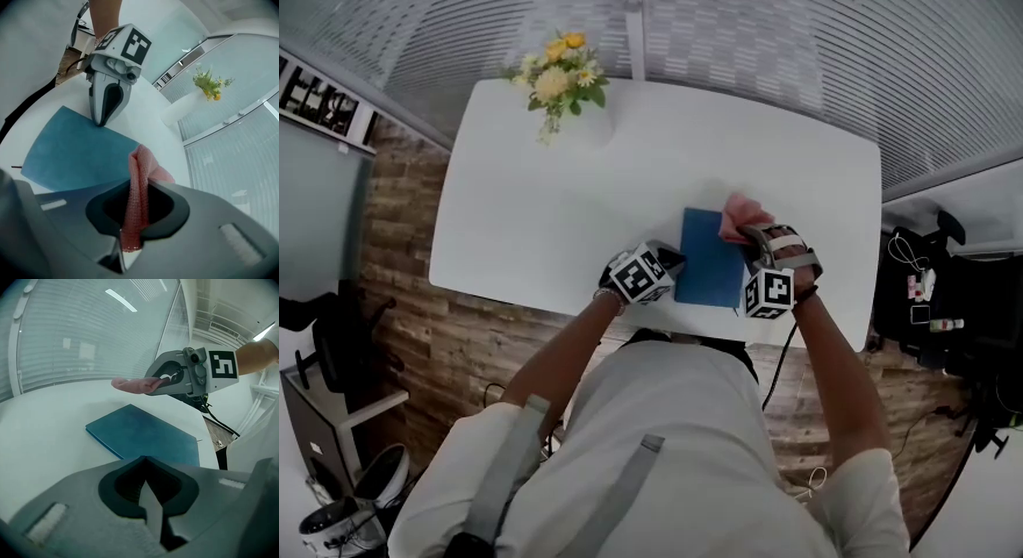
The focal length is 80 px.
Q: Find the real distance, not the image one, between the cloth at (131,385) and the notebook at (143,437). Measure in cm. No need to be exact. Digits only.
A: 10
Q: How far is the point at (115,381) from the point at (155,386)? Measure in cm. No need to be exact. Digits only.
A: 9
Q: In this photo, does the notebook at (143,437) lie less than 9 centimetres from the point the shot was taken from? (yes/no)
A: no
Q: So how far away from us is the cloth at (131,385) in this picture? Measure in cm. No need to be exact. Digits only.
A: 14
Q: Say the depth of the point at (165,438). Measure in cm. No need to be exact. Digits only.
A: 17
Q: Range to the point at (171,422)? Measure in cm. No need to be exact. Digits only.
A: 24
